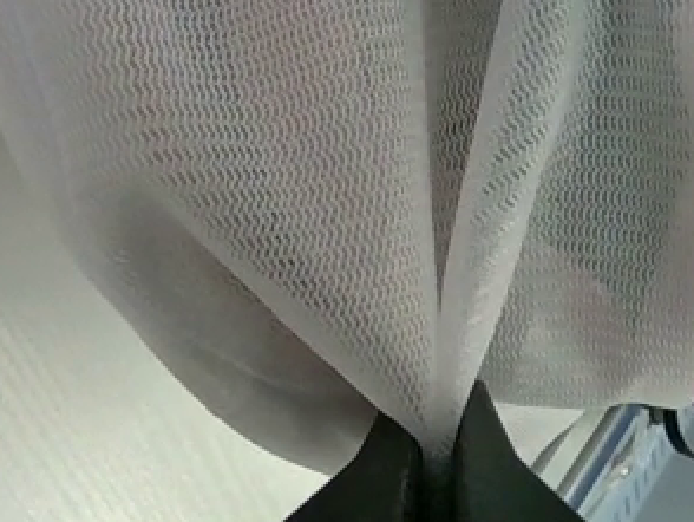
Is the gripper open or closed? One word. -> Closed
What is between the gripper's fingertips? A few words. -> White mesh fabric
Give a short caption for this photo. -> Gripper pinching white mesh fabric
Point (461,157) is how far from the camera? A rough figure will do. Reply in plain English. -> Looks like 118 millimeters.
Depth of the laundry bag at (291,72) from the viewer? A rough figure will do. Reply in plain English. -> The laundry bag at (291,72) sits about 117 millimeters away.
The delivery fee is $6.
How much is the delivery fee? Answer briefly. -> $6
